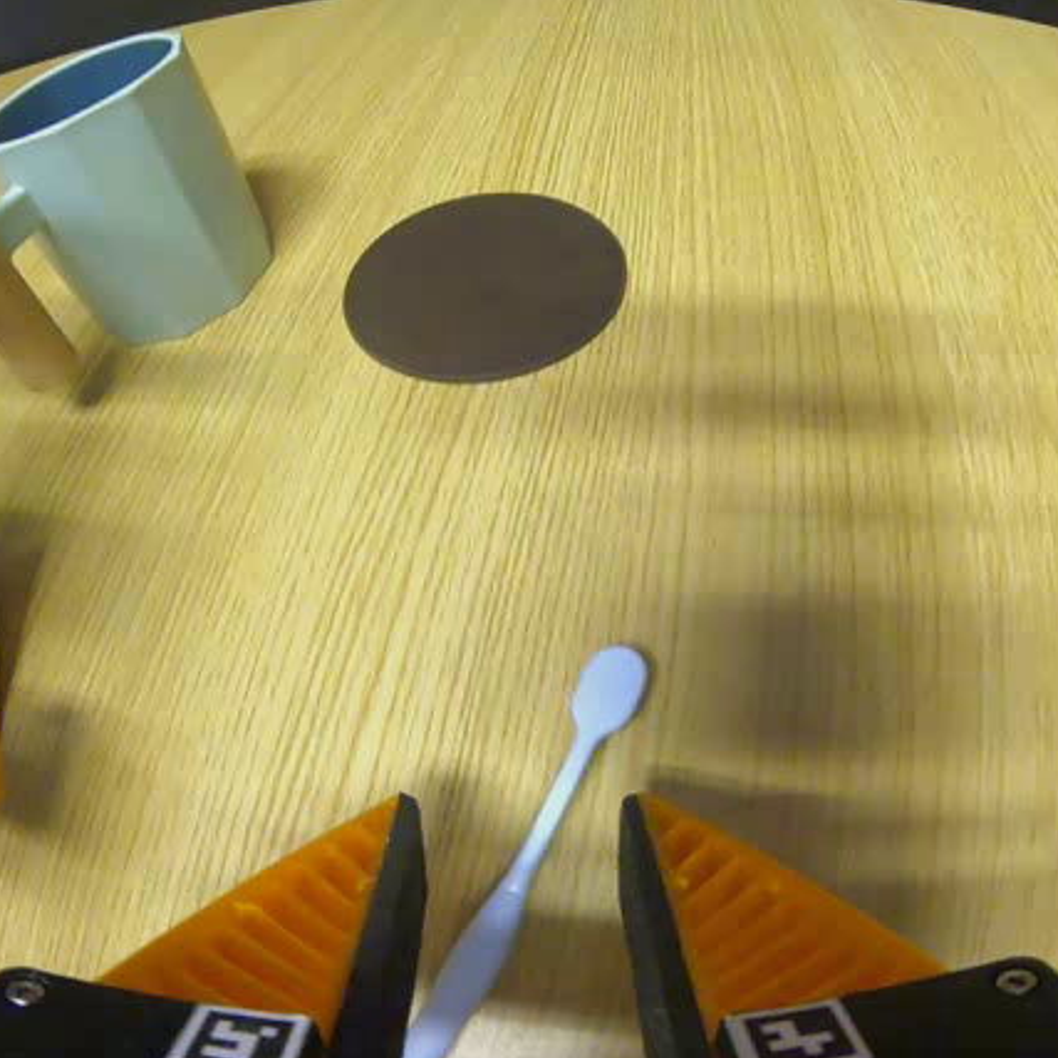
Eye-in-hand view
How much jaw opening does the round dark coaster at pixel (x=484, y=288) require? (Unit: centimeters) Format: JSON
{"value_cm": 9.6}
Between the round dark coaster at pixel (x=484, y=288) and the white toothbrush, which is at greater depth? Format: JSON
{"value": "round dark coaster"}
